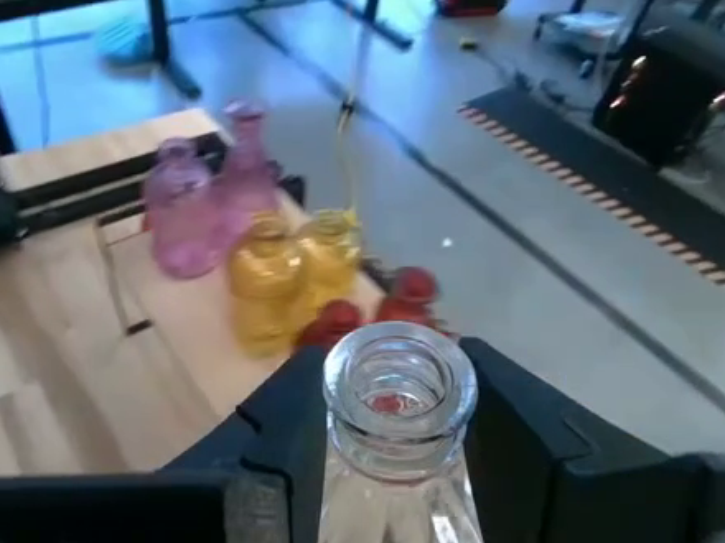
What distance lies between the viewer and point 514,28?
367.0cm

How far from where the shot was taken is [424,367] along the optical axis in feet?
0.33

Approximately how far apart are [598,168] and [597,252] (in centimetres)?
64.5

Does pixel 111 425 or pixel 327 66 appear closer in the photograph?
pixel 111 425

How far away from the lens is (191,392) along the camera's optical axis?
58.3cm

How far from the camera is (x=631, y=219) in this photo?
2.36 m

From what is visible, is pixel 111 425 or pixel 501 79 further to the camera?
pixel 501 79

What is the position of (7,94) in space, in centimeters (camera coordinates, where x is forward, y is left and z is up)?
(231.5, 159.1, 79.4)

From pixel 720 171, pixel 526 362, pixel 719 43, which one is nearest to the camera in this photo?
pixel 526 362

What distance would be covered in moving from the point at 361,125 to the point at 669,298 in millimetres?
1501

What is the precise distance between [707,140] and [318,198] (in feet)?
7.10

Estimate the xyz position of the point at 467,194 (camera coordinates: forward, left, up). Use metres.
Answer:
(2.318, -0.446, 0.328)

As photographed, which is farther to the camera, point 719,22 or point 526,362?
point 719,22

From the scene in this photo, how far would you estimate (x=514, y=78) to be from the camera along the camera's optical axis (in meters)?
3.16

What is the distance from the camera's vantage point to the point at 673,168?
106.17 inches

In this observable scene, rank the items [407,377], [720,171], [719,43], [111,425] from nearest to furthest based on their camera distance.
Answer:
[407,377] → [111,425] → [719,43] → [720,171]

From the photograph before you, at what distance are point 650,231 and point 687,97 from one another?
683mm

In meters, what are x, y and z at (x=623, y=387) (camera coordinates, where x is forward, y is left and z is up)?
(1.727, -0.829, -0.370)

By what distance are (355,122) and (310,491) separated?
2607mm

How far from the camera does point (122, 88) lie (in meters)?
2.48

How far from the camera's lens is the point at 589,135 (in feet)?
9.23

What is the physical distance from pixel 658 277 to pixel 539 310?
1.873 ft

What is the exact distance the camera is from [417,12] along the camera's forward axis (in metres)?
3.56
